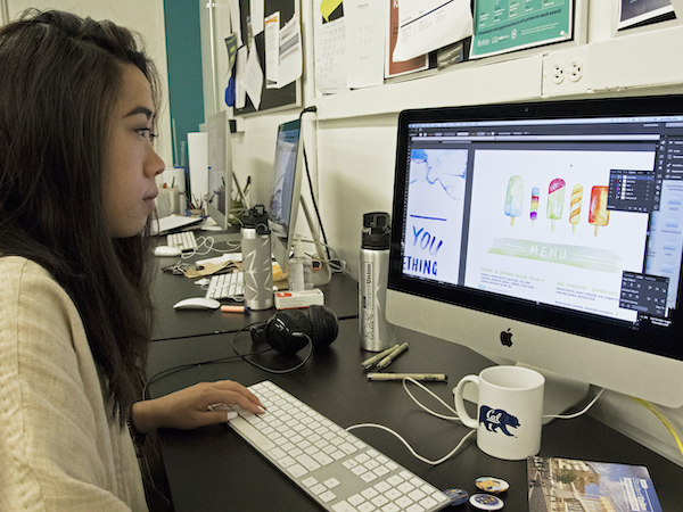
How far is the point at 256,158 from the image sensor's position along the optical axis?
8.87 feet

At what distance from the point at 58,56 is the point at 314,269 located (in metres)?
1.07

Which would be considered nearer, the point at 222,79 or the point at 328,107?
the point at 328,107

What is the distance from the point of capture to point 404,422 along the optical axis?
2.43ft

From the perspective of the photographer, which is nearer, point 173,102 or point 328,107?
point 328,107

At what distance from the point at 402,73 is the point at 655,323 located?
2.93 ft

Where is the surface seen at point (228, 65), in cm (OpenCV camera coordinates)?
(-68, -114, 312)

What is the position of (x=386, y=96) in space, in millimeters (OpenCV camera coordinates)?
(116, -412, 1342)

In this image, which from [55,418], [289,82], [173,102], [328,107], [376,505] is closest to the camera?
[55,418]

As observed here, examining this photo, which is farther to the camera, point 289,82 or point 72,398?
point 289,82

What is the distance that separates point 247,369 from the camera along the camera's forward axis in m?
0.94

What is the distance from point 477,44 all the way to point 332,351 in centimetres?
67

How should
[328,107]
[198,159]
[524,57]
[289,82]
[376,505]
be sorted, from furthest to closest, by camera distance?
[198,159], [289,82], [328,107], [524,57], [376,505]

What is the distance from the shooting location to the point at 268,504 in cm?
58

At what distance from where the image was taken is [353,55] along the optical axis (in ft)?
4.91

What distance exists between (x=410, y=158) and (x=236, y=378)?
48 cm

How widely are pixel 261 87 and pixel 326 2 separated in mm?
782

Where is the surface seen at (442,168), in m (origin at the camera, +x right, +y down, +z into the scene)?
(0.16, -0.14, 0.84)

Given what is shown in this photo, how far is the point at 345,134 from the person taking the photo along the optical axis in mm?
1640

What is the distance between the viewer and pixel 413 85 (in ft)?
4.02

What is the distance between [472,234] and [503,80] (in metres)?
0.35

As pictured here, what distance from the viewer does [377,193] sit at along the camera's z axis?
1475 mm

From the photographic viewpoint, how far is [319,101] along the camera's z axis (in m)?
1.75
